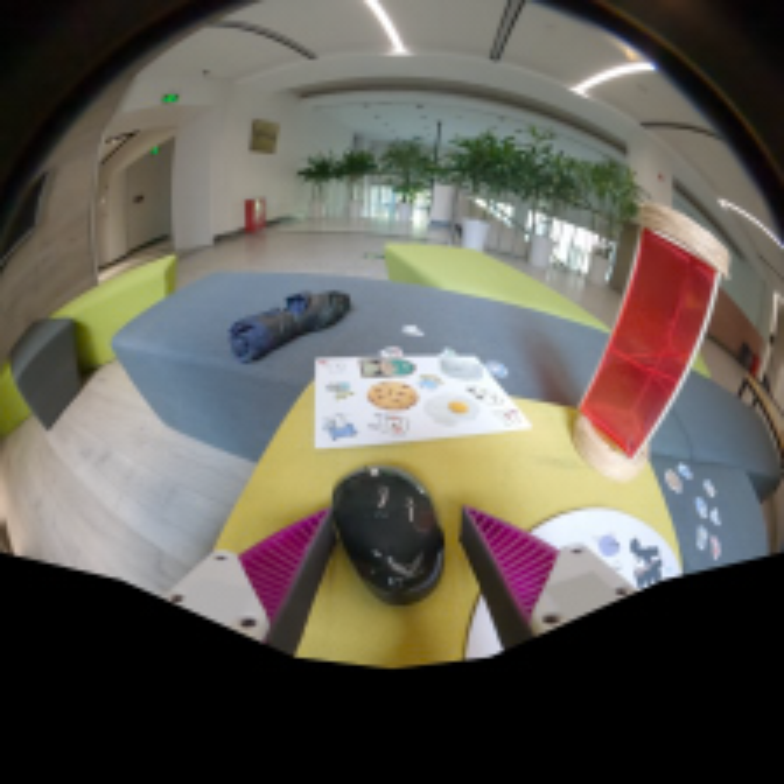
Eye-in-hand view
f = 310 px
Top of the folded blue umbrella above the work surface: 18 millimetres
